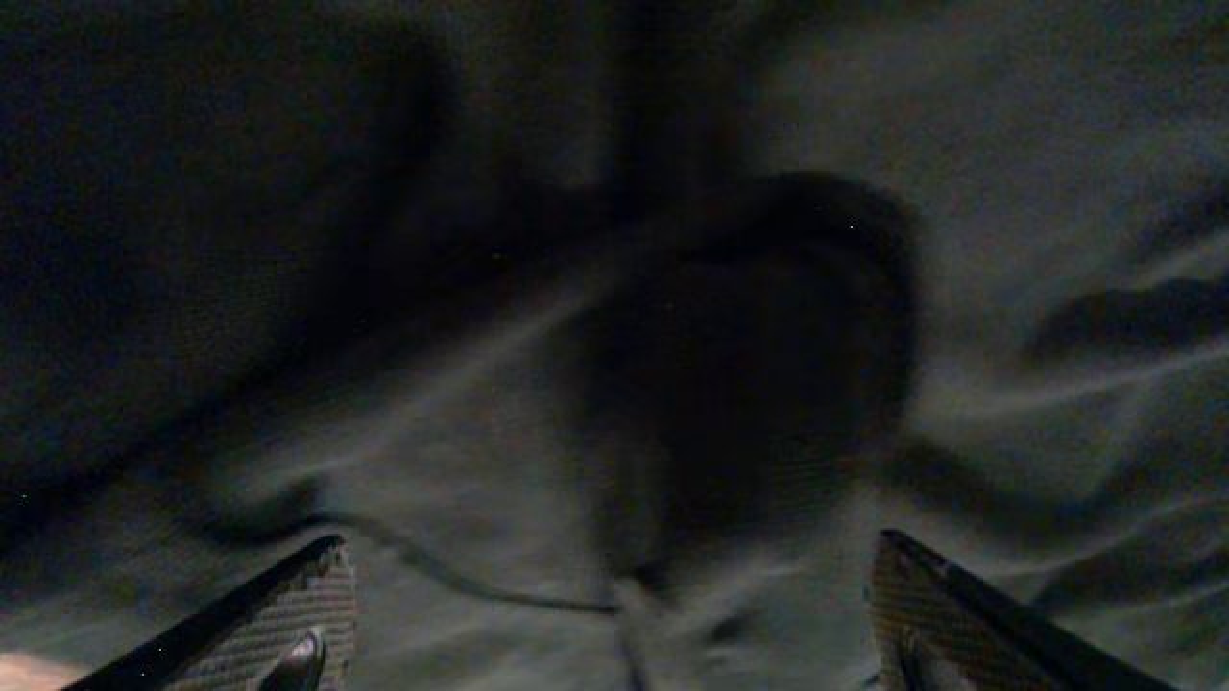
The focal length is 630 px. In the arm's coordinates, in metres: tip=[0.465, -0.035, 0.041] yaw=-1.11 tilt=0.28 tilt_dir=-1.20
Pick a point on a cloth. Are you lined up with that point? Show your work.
Cloth: pixel (237, 238)
Spot straight below the gripper: (550, 398)
Offset right in the picture ≈ -0.052 m
Offset up in the picture ≈ 0.041 m
Picture right, in the arm's axes = (cos(yaw), sin(yaw)) = (cos(-1.11), sin(-1.11)) = (0.445, -0.896)
Picture up, in the arm's axes = (-sin(yaw), cos(yaw)) = (0.896, 0.445)
Move = offset right × picture right + offset up × picture up = -0.052 × (0.445, -0.896) + 0.041 × (0.896, 0.445) = (0.014, 0.065) m
Goal = tip + move = (0.465, -0.035) + (0.014, 0.065) = (0.479, 0.030) m
Length of the move = √(0.014² + 0.065²) = 0.066 m
Lined up (within 0.02 m)? 0.066 ≥ 0.02, so no
